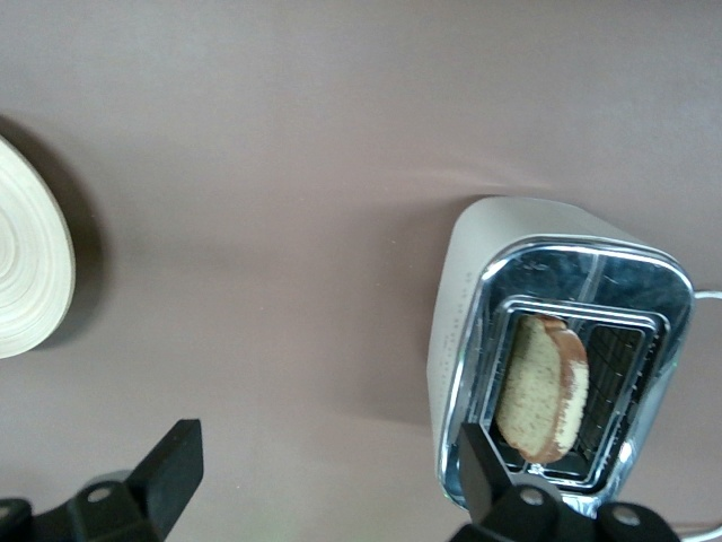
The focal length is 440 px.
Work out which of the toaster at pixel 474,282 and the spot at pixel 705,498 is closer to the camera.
toaster at pixel 474,282
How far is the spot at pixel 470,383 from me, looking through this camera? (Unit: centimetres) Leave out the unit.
32.8
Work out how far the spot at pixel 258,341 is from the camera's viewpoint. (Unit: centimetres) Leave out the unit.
53.2
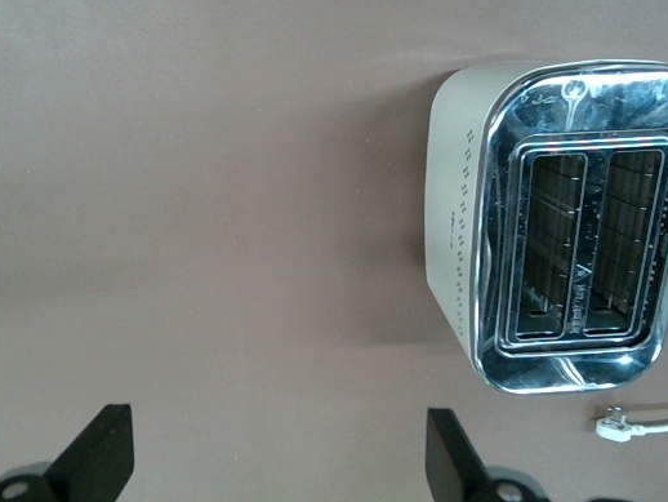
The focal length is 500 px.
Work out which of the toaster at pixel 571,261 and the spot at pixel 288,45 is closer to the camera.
toaster at pixel 571,261
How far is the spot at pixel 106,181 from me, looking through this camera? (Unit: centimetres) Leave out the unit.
49.4
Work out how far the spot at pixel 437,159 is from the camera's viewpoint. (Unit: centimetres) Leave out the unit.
44.6
